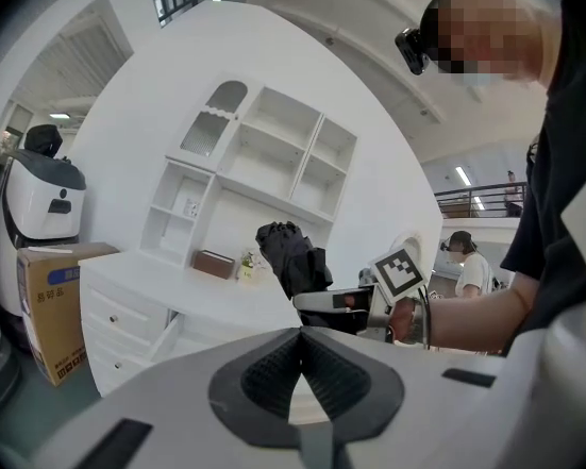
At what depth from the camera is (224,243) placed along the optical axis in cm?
99.1

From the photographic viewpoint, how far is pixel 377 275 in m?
0.190

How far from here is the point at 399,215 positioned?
1397 millimetres

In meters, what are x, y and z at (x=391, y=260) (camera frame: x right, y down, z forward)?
(0.133, 0.033, 0.193)

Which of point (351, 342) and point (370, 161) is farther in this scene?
point (370, 161)

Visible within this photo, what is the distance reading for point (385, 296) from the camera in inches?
6.94

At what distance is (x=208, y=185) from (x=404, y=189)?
1715mm

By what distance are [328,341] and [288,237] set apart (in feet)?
0.629

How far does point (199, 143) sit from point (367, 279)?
3.137 ft

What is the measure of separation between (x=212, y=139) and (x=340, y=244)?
3.576 ft

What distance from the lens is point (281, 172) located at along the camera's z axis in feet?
3.525

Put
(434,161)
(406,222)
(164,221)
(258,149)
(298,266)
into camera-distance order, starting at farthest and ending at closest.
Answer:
(434,161) → (406,222) → (258,149) → (164,221) → (298,266)

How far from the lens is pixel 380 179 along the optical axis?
1.321 meters

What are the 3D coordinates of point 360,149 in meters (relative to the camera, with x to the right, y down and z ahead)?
(0.581, -0.751, 1.258)

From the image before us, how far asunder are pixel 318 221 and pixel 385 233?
756mm

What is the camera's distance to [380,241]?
1327 millimetres

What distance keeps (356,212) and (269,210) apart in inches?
27.48

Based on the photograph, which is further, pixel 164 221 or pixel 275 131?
pixel 275 131

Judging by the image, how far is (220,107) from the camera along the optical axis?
747 mm

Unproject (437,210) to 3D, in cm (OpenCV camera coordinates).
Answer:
(184.1, -33.7, 162.2)

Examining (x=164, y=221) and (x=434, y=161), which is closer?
(x=164, y=221)

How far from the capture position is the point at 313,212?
90.0cm

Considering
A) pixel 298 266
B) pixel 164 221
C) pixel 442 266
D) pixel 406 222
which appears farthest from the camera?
pixel 442 266
